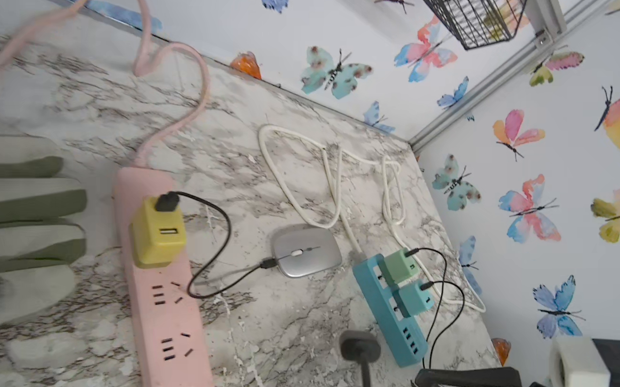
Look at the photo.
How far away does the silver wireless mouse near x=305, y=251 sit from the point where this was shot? 414 millimeters
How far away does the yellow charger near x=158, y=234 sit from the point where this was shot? 257 millimeters
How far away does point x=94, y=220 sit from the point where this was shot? 308 millimeters
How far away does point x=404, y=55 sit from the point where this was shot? 634 millimeters
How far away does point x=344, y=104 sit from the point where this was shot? 704 millimeters
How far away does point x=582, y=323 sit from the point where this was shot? 576 millimeters
